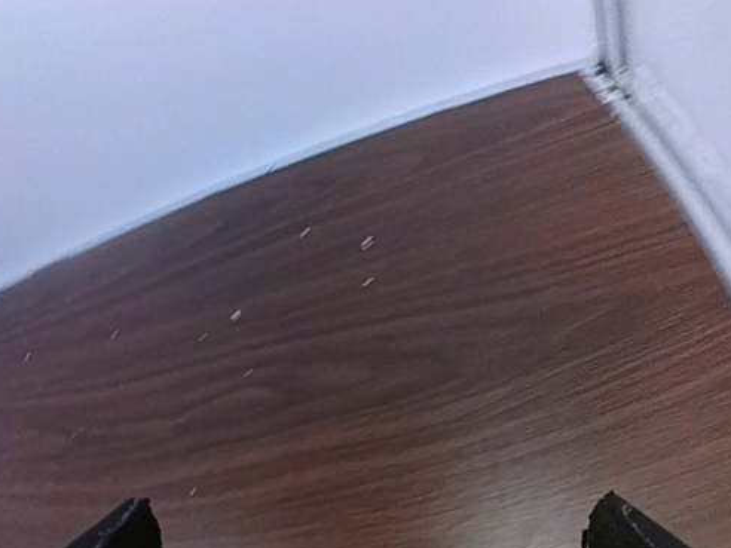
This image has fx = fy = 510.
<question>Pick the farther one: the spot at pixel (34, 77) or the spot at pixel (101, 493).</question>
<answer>spot at pixel (34, 77)</answer>
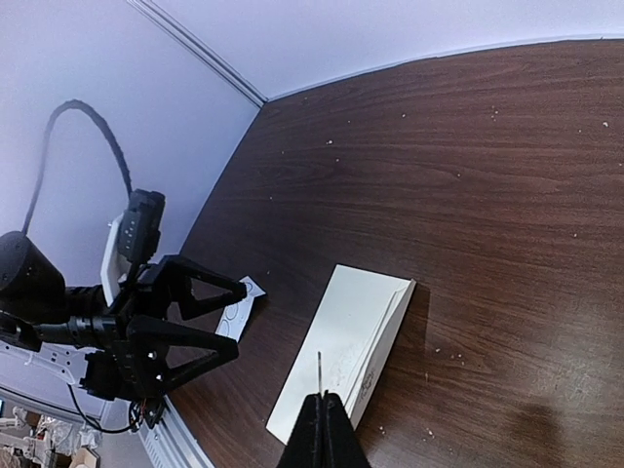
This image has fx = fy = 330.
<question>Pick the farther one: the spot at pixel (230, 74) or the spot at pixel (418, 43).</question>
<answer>spot at pixel (230, 74)</answer>
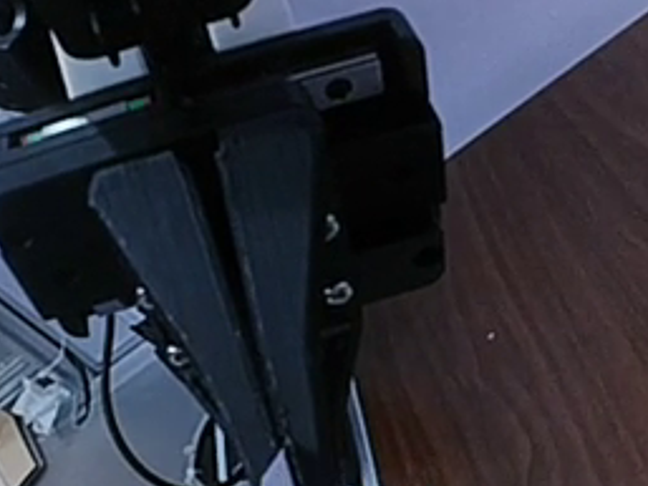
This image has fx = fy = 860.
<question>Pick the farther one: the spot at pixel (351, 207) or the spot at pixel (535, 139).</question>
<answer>spot at pixel (535, 139)</answer>
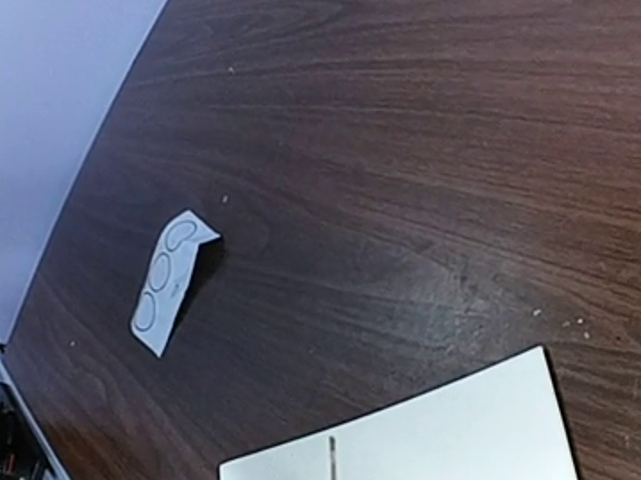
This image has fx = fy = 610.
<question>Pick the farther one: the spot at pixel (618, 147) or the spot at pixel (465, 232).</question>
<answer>spot at pixel (465, 232)</answer>
